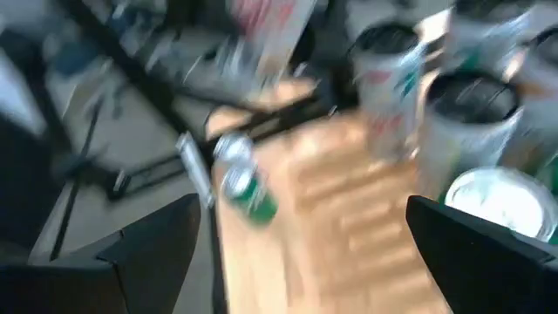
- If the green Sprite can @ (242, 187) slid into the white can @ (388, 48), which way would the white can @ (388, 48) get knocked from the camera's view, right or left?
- right
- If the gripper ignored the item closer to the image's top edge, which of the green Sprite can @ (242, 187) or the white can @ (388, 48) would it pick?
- the green Sprite can
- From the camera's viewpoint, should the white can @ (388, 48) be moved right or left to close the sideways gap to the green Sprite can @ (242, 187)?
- left
